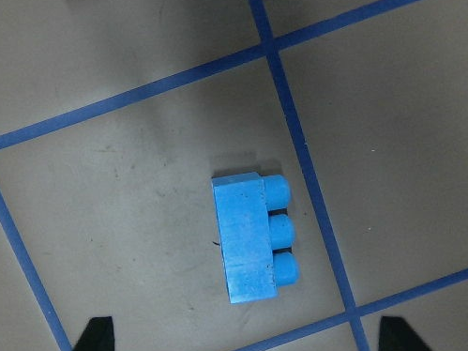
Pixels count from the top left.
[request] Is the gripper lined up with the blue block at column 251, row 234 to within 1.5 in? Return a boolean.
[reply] True
